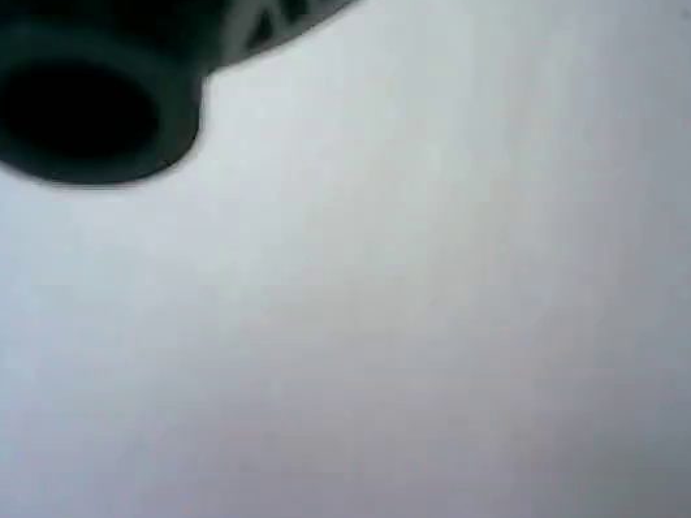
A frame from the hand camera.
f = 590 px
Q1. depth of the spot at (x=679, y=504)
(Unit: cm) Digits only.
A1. 22.6

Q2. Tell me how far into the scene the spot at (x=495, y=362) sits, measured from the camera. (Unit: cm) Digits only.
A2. 22.0

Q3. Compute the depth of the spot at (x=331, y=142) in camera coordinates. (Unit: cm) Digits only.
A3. 21.0

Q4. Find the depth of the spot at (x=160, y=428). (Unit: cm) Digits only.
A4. 22.5

